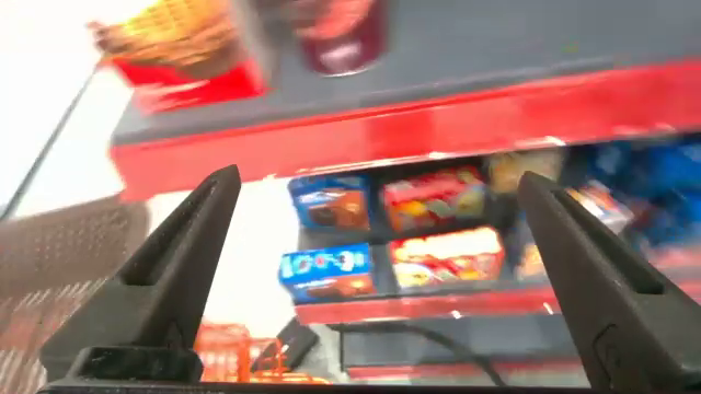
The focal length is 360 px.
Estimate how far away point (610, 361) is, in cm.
8.1
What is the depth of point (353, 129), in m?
0.237
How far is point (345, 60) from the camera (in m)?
0.239
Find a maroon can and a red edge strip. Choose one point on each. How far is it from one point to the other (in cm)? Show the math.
Maroon can: at (340, 25), depth ≈ 22.1 cm
Red edge strip: at (631, 103), depth ≈ 21.3 cm
Offset in the image plane ≈ 18.2 cm
Depth offset = 22.1 - 21.3 = 0.8 cm
Straight-line distance = √(offset in the image plane² + depth offset²) = √(18.2² + 0.8²) = 18.2 cm
